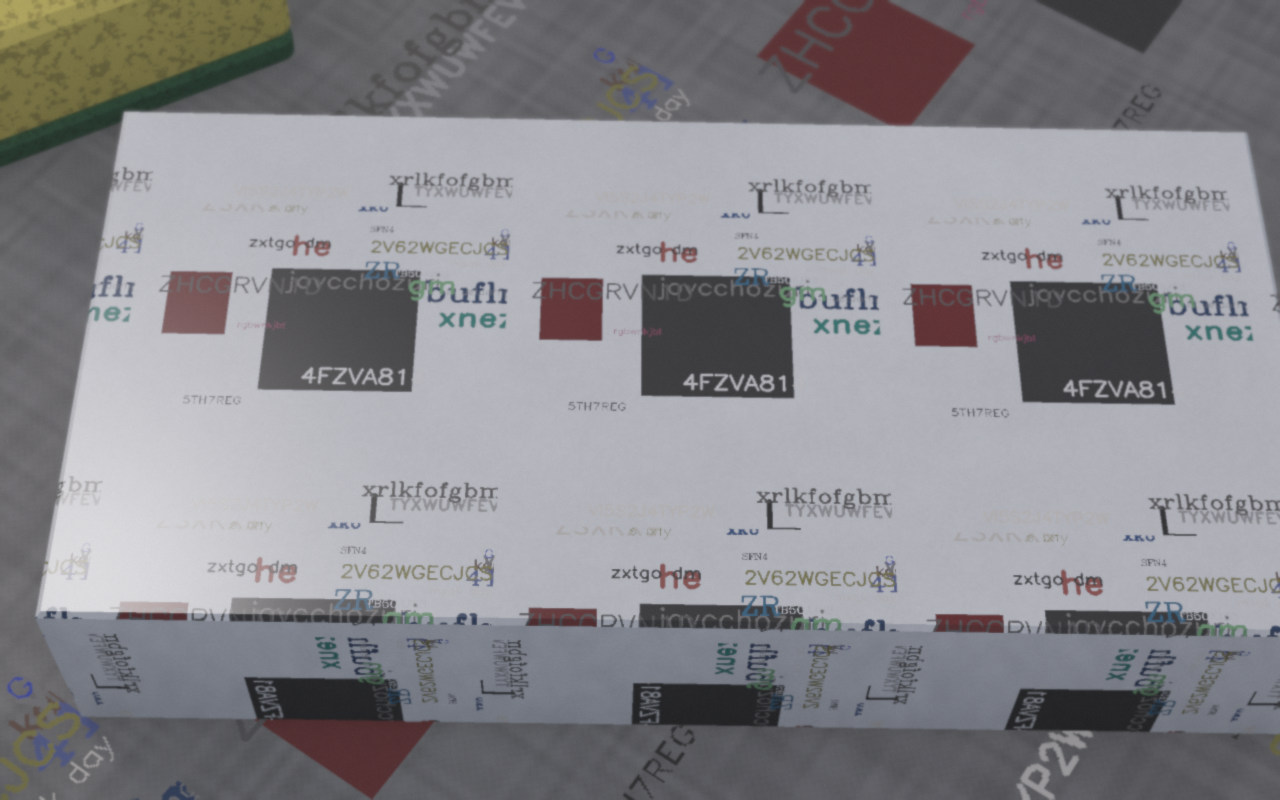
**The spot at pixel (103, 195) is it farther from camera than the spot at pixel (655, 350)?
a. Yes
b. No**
a. Yes

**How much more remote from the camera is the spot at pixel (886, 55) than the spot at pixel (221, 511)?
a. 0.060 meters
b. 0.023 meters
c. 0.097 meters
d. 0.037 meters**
c. 0.097 meters

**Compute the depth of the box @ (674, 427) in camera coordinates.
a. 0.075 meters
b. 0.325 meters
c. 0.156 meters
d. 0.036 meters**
b. 0.325 meters

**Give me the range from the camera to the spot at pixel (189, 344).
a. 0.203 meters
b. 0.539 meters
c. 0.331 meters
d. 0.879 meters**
c. 0.331 meters

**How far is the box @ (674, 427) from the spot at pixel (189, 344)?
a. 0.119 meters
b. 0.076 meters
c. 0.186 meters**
b. 0.076 meters

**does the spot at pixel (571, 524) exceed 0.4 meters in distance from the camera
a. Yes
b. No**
b. No

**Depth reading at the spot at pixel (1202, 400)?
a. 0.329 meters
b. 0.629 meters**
a. 0.329 meters

